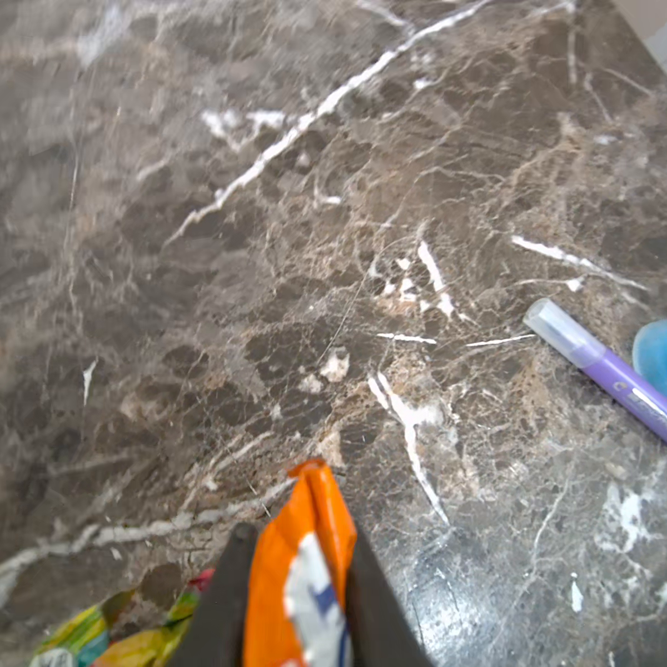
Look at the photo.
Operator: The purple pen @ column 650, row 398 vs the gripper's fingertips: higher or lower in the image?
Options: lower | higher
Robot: higher
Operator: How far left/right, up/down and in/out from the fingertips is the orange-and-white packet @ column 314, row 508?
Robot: right: 0.004m / up: 0.016m / back: 0.004m
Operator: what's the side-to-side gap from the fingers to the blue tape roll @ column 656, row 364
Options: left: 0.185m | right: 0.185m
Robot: right: 0.185m
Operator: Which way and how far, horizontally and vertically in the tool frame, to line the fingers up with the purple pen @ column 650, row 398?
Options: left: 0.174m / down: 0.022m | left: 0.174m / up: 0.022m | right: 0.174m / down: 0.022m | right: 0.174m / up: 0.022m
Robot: right: 0.174m / down: 0.022m
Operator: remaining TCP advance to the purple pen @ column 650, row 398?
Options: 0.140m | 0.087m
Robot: 0.087m
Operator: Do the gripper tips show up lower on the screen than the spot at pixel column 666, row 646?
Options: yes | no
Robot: no
